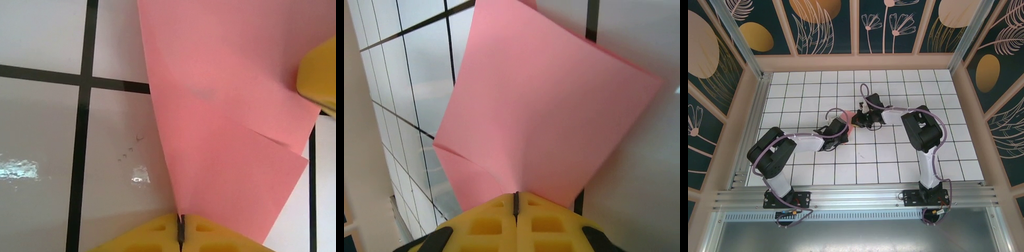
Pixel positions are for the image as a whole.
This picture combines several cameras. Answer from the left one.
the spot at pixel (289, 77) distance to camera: 10.8 cm
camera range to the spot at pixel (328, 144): 12.0 cm
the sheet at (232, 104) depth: 10.2 cm
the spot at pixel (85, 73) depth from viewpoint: 9.3 cm
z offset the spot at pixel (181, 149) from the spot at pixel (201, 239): 2.5 cm
